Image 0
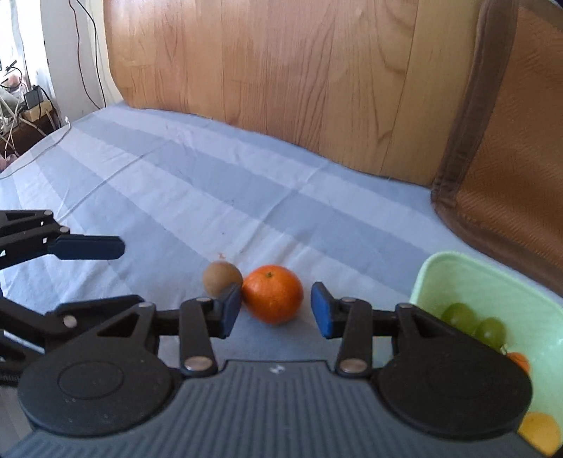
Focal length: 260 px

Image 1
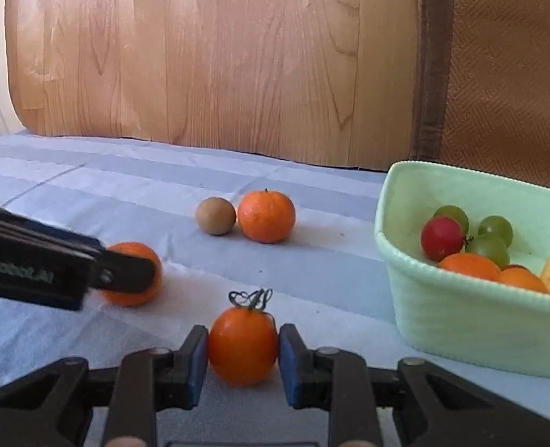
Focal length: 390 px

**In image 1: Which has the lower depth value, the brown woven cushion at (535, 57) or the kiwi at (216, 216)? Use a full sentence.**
Comparing the brown woven cushion at (535, 57) with the kiwi at (216, 216), the nearer to the camera is the kiwi.

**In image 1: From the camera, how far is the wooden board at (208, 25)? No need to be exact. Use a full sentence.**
Seen from the camera, the wooden board at (208, 25) lies at a depth of 457 mm.

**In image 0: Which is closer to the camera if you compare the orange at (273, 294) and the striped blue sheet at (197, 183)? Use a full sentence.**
Of the two, the orange at (273, 294) and the striped blue sheet at (197, 183), the one nearest the camera is the orange.

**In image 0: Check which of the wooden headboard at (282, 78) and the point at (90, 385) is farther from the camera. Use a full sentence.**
Between the wooden headboard at (282, 78) and the point at (90, 385), the more distant from the lens is the wooden headboard at (282, 78).

